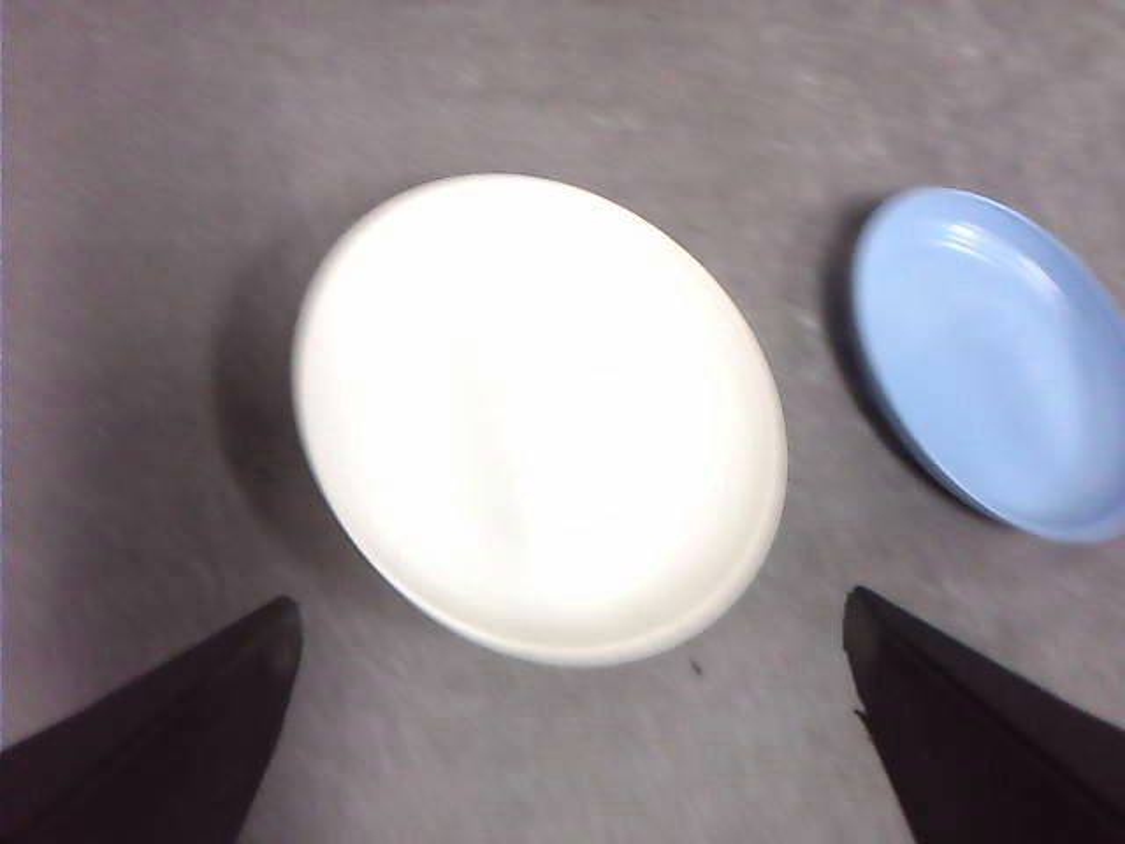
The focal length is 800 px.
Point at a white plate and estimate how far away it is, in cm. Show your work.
Pixel: (540, 412)
Edges: (350, 229), (728, 607)
Span in pixels = sqrt((728 - 350)**2 + (607 - 229)**2) = 535 px
Actual span ~ 21.0 cm
Depth = focal length * actual span / span in pixels = 800 * 21.0 / 535 = 31.4 cm
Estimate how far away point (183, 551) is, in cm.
27.5
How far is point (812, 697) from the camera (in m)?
0.342
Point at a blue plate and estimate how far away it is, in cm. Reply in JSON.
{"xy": [995, 359], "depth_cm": 45.3}
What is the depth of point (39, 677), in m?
0.247
